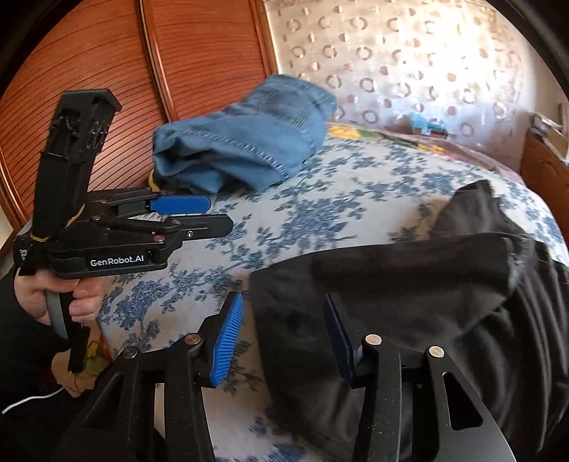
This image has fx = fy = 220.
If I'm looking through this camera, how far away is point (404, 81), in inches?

Estimated at 49.8 in.

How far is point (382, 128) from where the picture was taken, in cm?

166.7 cm or so.

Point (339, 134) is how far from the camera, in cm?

Around 113.3 cm.

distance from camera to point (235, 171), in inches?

It's 9.0 in away.

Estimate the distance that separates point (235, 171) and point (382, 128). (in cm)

198.0 cm

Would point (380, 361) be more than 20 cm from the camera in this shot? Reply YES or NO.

NO

